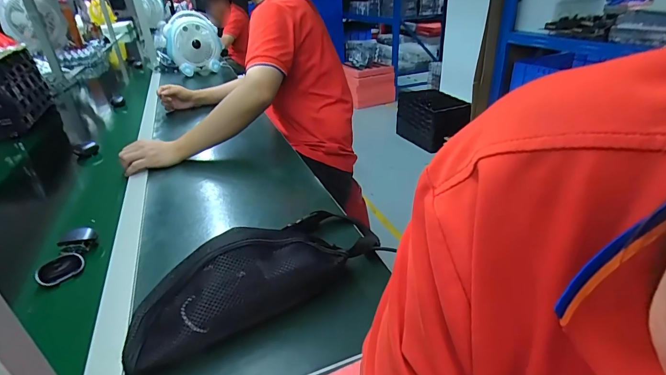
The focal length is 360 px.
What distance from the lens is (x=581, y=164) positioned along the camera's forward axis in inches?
5.28

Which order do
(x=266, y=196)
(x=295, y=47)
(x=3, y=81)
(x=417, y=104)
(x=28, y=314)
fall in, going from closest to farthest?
(x=28, y=314)
(x=266, y=196)
(x=295, y=47)
(x=3, y=81)
(x=417, y=104)

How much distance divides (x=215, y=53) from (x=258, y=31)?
2.680 feet

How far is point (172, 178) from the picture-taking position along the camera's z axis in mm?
805

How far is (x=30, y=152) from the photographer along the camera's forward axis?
105.3 cm

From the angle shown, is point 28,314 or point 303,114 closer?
point 28,314

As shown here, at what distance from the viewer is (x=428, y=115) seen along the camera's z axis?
2.524m

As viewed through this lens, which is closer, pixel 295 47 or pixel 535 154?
pixel 535 154

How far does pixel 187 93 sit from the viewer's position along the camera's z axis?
3.606ft

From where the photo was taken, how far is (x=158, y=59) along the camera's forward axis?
4.928 feet

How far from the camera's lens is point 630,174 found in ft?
0.424

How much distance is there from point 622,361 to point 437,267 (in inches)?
2.91

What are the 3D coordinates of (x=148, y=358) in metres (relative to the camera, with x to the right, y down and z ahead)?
(-0.194, 0.180, 0.379)

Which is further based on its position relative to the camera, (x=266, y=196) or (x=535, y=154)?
(x=266, y=196)

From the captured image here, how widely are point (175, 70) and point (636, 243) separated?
1641 mm

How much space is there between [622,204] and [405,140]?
2608mm

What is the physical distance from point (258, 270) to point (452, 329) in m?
0.300

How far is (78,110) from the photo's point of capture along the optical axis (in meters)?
1.604

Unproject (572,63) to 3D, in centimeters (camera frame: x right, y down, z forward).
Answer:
(149.6, -77.6, 224.2)

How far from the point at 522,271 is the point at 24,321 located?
1.977 feet

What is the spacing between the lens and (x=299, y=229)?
1.896ft

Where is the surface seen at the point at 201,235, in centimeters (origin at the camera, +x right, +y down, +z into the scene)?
(-22.3, 8.2, 61.0)

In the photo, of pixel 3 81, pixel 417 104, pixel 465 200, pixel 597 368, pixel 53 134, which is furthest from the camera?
pixel 417 104
